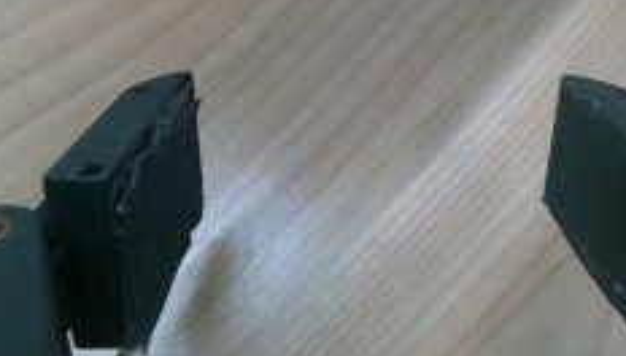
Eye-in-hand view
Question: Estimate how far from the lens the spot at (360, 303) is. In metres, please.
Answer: 0.120 metres

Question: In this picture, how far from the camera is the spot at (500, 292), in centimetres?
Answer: 12.2 centimetres

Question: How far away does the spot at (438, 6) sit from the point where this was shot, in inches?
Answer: 6.2 inches

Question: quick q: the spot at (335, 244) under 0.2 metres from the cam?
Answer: yes

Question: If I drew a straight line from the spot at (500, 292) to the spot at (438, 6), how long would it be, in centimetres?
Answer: 7.9 centimetres

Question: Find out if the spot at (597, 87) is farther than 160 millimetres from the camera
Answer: no

